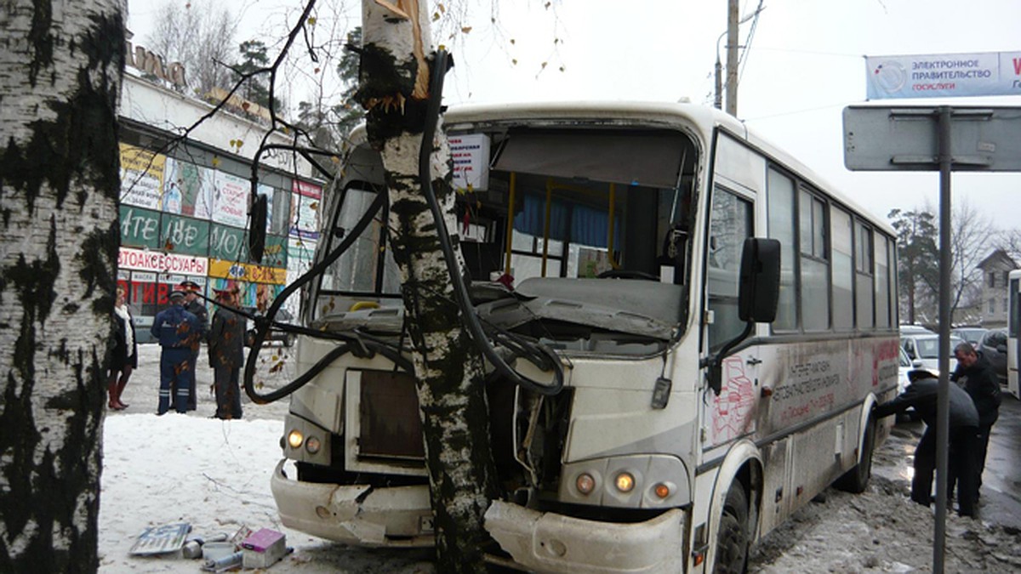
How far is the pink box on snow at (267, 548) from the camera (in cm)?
541.8
